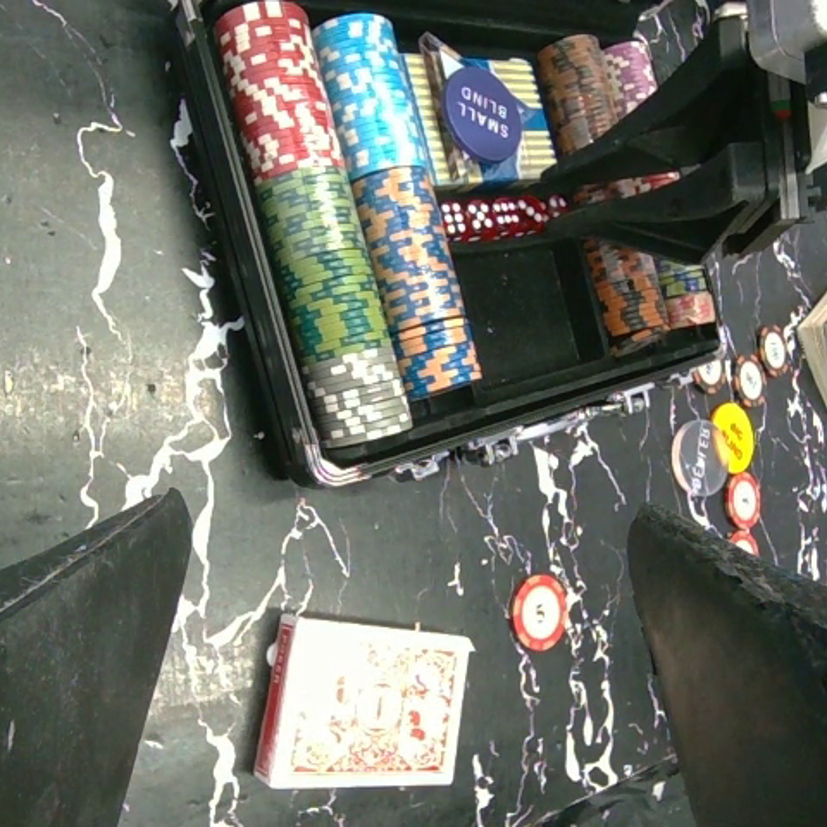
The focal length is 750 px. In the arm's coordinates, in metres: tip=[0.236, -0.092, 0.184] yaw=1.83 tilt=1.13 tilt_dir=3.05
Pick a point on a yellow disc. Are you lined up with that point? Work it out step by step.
Yellow disc: pixel (734, 426)
Where the gripper would land if it went straight down: (143, 516)
Error right in the image ≈ 0.399 m
Error up in the image ≈ 0.064 m
Image right, in the arm's axes = (cos(yaw), sin(yaw)) = (cos(1.83), sin(1.83)) = (-0.256, 0.967)
Image up, in the arm's axes = (-sin(yaw), cos(yaw)) = (-0.967, -0.256)
Move = error right × image right + error up × image up = 0.399 × (-0.256, 0.967) + 0.064 × (-0.967, -0.256) = (-0.164, 0.369) m
Target = tip + move = (0.236, -0.092) + (-0.164, 0.369) = (0.072, 0.277) m
Distance to move = √((-0.164)² + 0.369²) = 0.404 m
Lined up (within 0.02 m)? 0.404 ≥ 0.02, so no
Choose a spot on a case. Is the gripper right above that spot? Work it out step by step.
Case: pixel (557, 383)
Where the gripper would land if it went straight down: (143, 516)
Error right in the image ≈ 0.196 m
Error up in the image ≈ 0.068 m
Image right, in the arm's axes = (cos(yaw), sin(yaw)) = (cos(1.83), sin(1.83)) = (-0.256, 0.967)
Image up, in the arm's axes = (-sin(yaw), cos(yaw)) = (-0.967, -0.256)
Move = error right × image right + error up × image up = 0.196 × (-0.256, 0.967) + 0.068 × (-0.967, -0.256) = (-0.116, 0.172) m
Target = tip + move = (0.236, -0.092) + (-0.116, 0.172) = (0.120, 0.080) m
Distance to move = √((-0.116)² + 0.172²) = 0.207 m
Lined up (within 0.02 m)? 0.207 ≥ 0.02, so no
